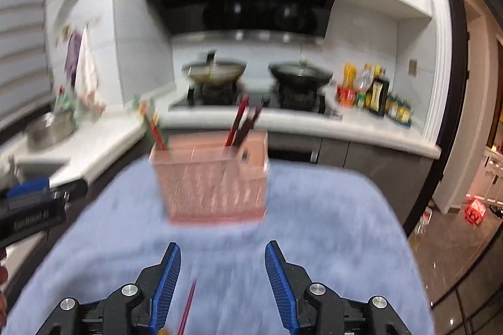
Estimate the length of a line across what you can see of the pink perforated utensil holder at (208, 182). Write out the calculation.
Actual size ≈ 17.9 cm
Opposite edges: (158, 179), (267, 175)
Apparent size = √((267 − 158)² + (179 − 175)²) = 109 px
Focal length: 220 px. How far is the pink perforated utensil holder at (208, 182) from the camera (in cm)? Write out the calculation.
Depth = focal length × actual size / apparent size = 220 × 17.9 / 109 = 36.1 cm
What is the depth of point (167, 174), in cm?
34.3
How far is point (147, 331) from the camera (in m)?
0.06
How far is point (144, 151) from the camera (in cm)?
82.5
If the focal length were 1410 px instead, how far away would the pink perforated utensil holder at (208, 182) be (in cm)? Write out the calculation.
Depth = focal length × actual size / apparent size = 1410 × 17.9 / 109 = 231.6 cm
